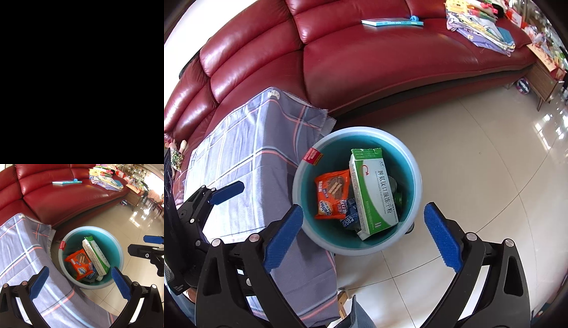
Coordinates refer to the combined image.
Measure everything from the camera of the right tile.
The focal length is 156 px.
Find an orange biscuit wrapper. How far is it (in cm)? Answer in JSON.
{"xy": [332, 195], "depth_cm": 28.4}
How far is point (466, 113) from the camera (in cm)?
74.2
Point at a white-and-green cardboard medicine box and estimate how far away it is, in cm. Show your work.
Location: (375, 194)
Opposite edges: (368, 149), (378, 232)
Apparent span = √((378 − 368)² + (232 − 149)²) = 84 px
Physical span ≈ 16.2 cm
Depth = focal length × physical span ÷ apparent span = 156 × 16.2 ÷ 84 = 30.1 cm
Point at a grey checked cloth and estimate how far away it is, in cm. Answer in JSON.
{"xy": [247, 149], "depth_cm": 27.2}
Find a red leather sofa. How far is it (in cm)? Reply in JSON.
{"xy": [378, 65], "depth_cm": 42.6}
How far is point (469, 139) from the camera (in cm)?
68.1
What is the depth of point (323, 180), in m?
0.305
